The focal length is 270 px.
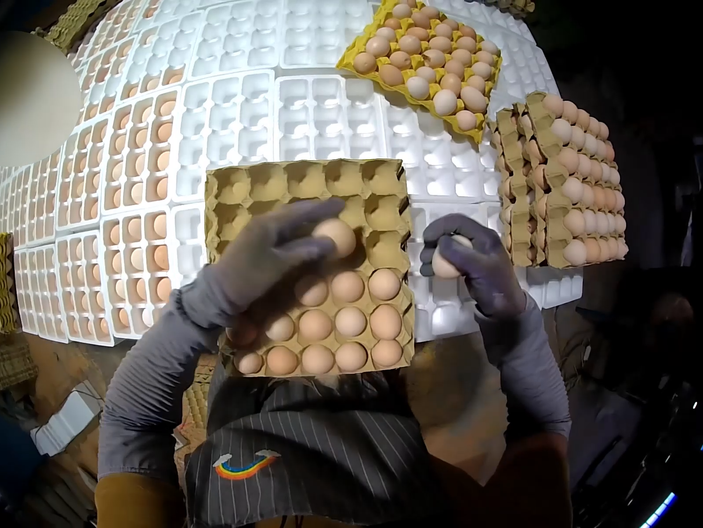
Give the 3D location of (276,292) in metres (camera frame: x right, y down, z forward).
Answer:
(-0.094, 0.036, 0.331)

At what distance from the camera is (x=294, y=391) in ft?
1.266

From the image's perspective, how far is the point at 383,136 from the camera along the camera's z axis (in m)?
0.416

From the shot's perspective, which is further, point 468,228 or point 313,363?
point 313,363

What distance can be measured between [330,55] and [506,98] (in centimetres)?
40.1

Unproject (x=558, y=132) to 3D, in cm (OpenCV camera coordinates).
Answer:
(32.9, -20.1, 29.0)

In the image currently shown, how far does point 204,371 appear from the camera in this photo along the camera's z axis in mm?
644

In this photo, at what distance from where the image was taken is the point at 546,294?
1.657ft

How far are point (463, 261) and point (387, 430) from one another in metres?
0.195

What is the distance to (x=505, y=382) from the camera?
297 millimetres

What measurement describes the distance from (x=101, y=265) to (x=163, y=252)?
6.42 inches

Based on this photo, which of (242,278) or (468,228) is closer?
(242,278)

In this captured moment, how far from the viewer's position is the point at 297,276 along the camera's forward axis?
0.335 m

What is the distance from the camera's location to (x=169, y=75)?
358 millimetres

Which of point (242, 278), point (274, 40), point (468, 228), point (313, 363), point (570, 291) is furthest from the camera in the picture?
point (570, 291)

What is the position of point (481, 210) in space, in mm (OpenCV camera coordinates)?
(250, -100, 468)

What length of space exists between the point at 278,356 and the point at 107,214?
42.4 cm

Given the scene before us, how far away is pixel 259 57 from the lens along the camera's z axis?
38.5 centimetres

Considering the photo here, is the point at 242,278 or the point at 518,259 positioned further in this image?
the point at 518,259

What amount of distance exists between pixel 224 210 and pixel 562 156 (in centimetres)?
50.4

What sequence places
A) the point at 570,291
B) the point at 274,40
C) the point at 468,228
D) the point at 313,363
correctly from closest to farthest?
1. the point at 468,228
2. the point at 313,363
3. the point at 274,40
4. the point at 570,291

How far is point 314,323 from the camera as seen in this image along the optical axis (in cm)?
34.5

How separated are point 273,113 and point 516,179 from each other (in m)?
0.438
